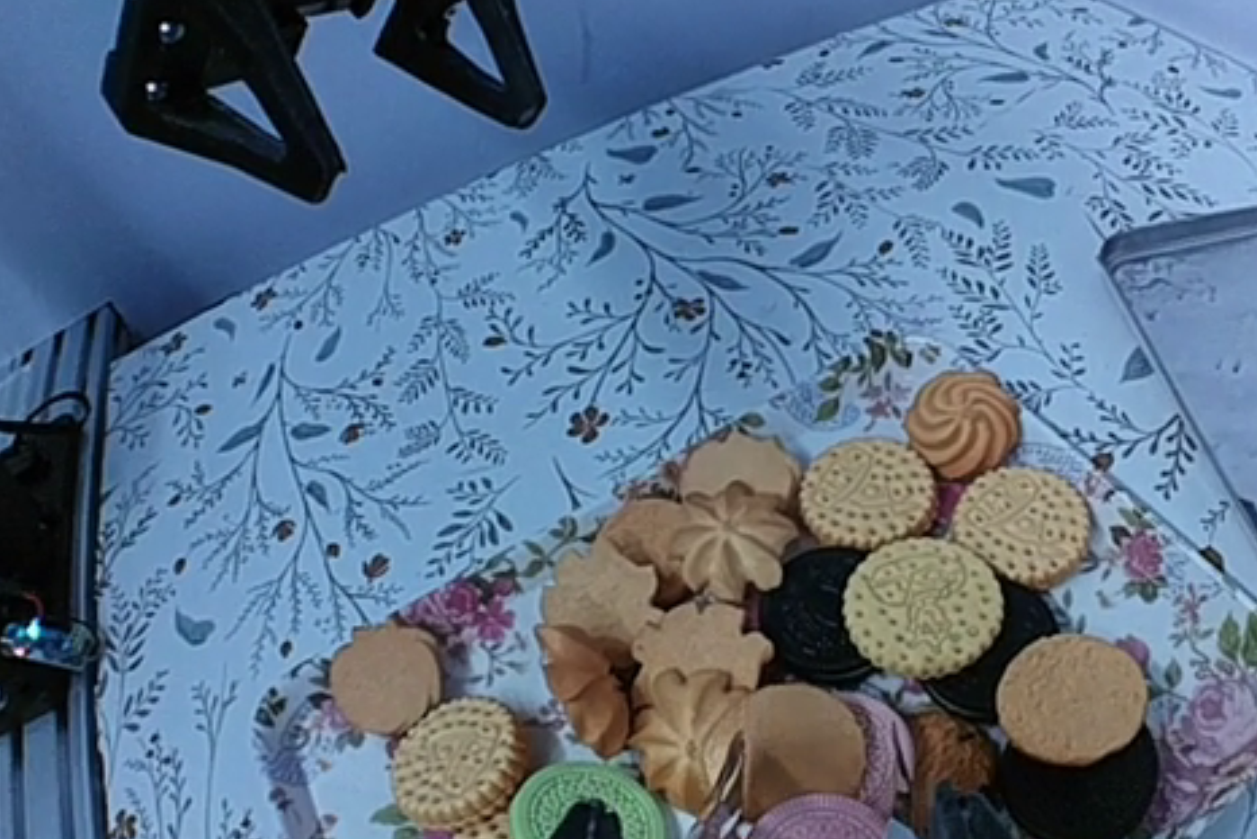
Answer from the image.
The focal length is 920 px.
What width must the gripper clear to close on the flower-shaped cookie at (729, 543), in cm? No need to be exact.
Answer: 3 cm
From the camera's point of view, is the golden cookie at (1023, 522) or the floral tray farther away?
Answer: the golden cookie
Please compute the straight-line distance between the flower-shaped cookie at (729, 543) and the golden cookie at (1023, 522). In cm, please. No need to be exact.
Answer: 10 cm
